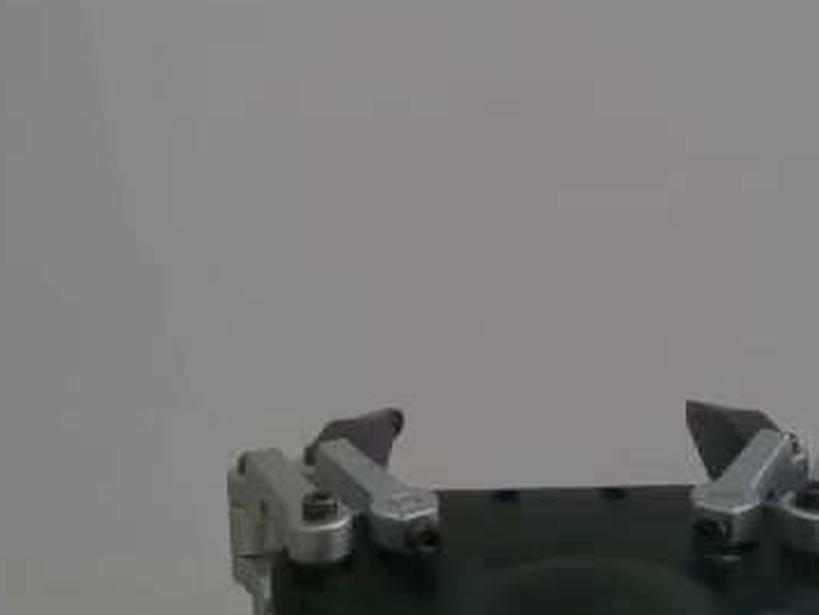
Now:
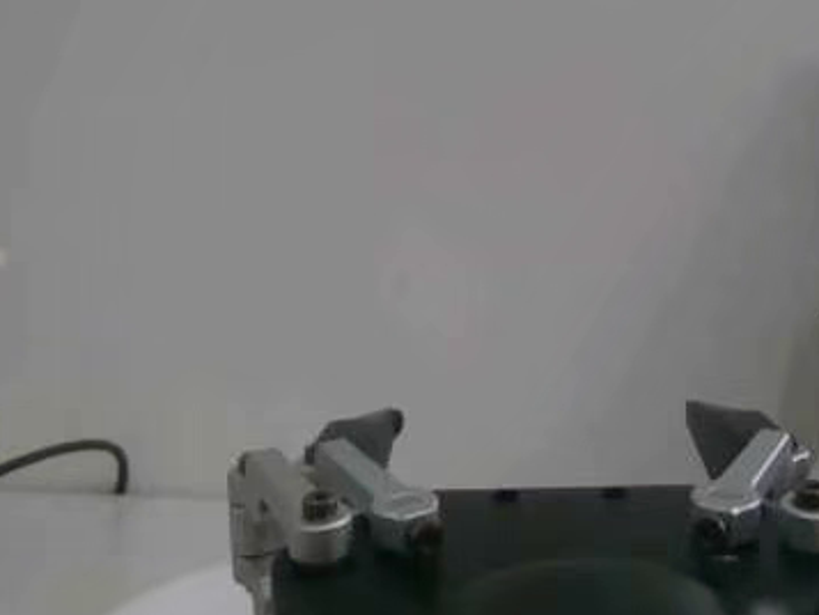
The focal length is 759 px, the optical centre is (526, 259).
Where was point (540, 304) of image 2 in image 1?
out of view
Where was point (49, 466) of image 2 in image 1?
out of view
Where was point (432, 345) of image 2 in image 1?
out of view
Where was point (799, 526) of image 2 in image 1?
on the gripper
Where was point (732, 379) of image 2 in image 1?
out of view
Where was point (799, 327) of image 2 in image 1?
out of view
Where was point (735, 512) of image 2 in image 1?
on the gripper
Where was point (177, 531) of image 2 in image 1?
out of view
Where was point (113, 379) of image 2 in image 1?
out of view
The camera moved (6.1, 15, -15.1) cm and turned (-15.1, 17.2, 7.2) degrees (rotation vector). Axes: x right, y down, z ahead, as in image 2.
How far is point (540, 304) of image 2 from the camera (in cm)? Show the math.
In image 1: out of view, so can't triangulate
Depth by eye ≈ 62.9 cm
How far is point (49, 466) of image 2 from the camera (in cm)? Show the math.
In image 1: out of view, so can't triangulate
Depth by eye ≈ 56.4 cm
